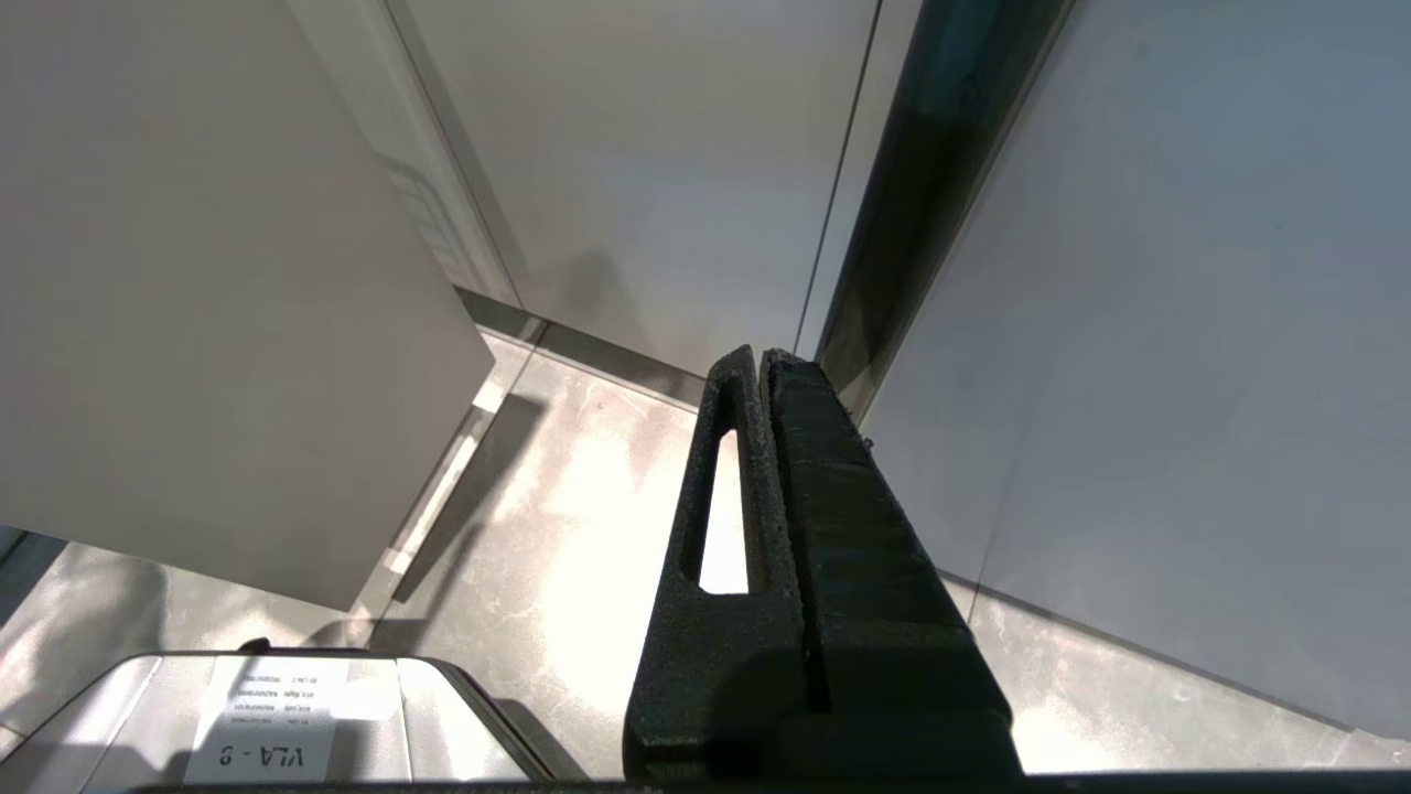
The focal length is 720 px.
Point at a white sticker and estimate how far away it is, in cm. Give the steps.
Position in the image: (267, 723)
Opposite edges: (200, 720), (335, 720)
Apparent span = 335 - 200 = 135 px
True span ~ 9.7 cm
Distance = focal length * true span / apparent span = 720 * 9.7 / 135 = 51.7 cm
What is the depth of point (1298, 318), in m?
0.289
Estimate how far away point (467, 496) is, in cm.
82.6
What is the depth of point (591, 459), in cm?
84.7
